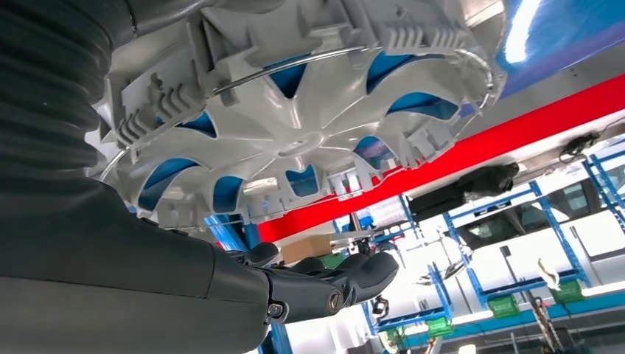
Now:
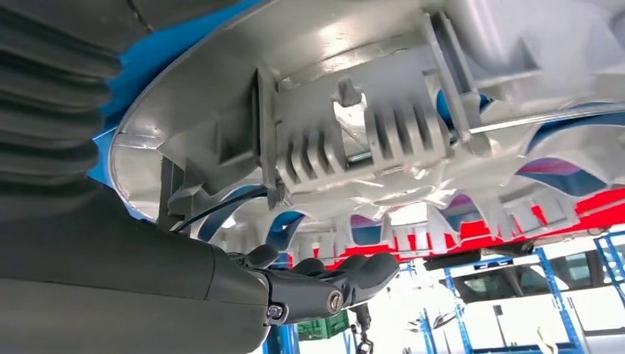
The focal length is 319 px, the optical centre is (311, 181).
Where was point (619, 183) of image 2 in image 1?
[464, 104]
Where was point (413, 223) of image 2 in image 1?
[344, 170]
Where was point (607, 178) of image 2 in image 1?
[457, 101]
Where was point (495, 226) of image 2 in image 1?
[404, 158]
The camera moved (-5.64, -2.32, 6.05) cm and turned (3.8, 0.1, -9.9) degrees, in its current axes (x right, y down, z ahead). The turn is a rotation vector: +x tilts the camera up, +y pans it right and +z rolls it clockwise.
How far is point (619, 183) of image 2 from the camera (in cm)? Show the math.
In image 1: (464, 104)
Lens distortion: small
Corrected for the turn = (464, 104) rotated by (-3.8, -0.1, 9.9) degrees = (471, 153)
Shift in x = 471 - 619 = -148 px
Pixels from centre = 471 - 311 = 160 px
Depth = (focal length * move right - pixels from centre * move ahead) / shift = (319 * (-5.64) - 160 * 6.05) / (-148) = (-1799.16 - 968) / (-148) = -2767.16 / (-148) = 18.7 cm
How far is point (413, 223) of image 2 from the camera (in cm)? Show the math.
In image 1: (344, 170)
Lens distortion: small
Corrected for the turn = (344, 170) rotated by (-3.8, -0.1, 9.9) degrees = (343, 197)
Shift in x = 343 - 413 = -70 px
Pixels from centre = 343 - 311 = 32 px
Depth = (focal length * move right - pixels from centre * move ahead) / shift = (319 * (-5.64) - 32 * 6.05) / (-70) = (-1799.16 - 193.6) / (-70) = -1992.76 / (-70) = 28.5 cm
